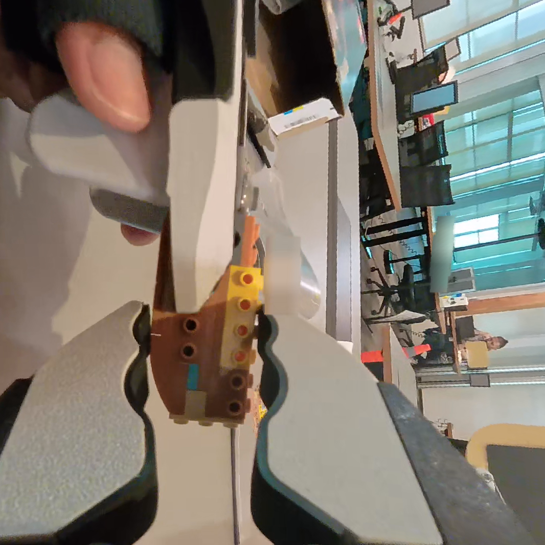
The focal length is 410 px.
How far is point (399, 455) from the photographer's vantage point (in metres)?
0.08

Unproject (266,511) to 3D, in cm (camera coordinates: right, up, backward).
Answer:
(-0.1, -4.3, -6.8)

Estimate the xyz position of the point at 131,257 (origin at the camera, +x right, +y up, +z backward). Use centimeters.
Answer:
(-8.4, 0.7, -23.5)

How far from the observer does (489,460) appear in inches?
21.47

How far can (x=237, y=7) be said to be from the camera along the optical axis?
10.9 centimetres

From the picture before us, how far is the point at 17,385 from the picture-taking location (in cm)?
7.9

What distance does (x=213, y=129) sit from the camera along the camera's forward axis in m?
0.11

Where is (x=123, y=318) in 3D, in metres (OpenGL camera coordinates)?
(-0.042, -0.014, -0.108)

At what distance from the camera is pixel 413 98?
3.52m

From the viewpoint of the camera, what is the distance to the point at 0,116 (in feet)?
0.57

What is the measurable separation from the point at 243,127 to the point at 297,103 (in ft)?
1.39

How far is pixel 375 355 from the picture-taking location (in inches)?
105.23

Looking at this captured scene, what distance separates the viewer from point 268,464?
70 millimetres
